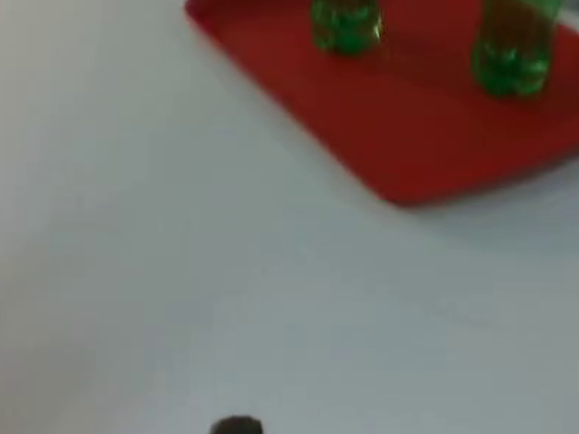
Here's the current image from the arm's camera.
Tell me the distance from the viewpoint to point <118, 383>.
51.3 centimeters
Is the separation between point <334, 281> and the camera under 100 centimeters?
Yes
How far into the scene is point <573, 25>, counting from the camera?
78.2 centimeters
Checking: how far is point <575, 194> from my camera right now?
61.4 centimeters
